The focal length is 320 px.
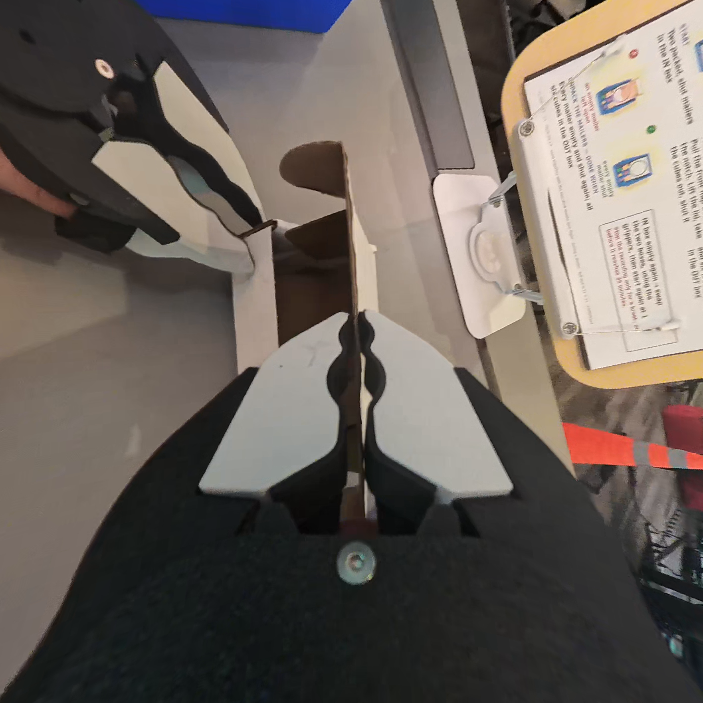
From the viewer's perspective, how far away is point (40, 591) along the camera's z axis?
0.627 feet

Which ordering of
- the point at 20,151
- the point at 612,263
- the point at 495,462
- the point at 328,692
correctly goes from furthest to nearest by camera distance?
the point at 612,263 > the point at 20,151 > the point at 495,462 > the point at 328,692

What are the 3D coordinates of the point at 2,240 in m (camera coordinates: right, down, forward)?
(-0.198, -0.064, 0.187)

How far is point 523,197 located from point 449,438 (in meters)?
0.330

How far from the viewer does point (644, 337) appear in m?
0.300

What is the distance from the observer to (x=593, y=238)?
0.293 meters

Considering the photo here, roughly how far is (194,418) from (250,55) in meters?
0.343

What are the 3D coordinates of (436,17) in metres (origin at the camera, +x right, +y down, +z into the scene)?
(0.123, -0.472, 0.434)

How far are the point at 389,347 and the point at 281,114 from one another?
0.970 ft

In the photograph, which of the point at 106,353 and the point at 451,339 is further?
the point at 451,339

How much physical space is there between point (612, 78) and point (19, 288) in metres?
0.467

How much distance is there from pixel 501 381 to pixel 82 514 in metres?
0.470

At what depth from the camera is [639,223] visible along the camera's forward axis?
0.278 m

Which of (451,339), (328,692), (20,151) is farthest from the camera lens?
(451,339)

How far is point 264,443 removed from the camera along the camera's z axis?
0.242ft

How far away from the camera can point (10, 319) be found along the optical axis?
7.41 inches

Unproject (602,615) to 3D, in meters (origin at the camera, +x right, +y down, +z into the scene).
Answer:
(0.037, 0.038, 0.047)

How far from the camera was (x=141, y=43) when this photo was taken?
138 millimetres

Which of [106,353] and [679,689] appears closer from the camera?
[679,689]

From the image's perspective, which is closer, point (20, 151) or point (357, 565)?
point (357, 565)

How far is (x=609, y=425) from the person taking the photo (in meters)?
2.420

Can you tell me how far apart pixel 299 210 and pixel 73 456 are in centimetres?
24.7

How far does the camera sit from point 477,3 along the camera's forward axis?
1.785 metres
